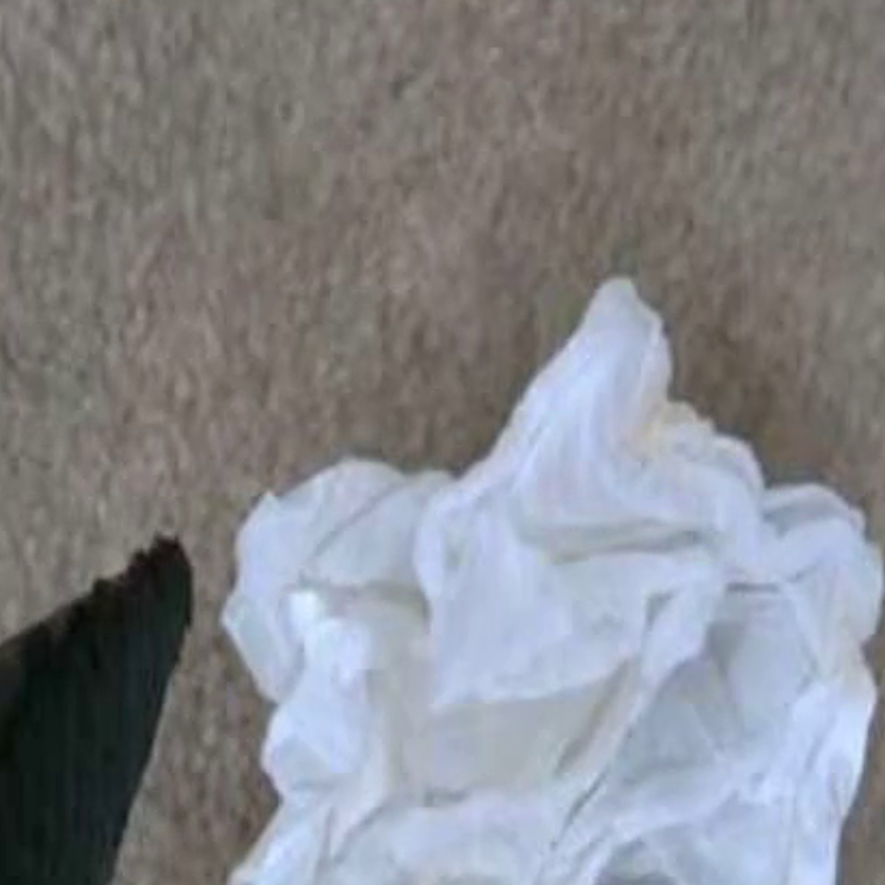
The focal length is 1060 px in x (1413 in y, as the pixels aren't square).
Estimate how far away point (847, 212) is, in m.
0.148
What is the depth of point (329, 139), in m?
0.142
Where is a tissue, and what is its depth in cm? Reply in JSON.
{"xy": [538, 775], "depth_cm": 12.8}
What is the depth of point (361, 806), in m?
0.127
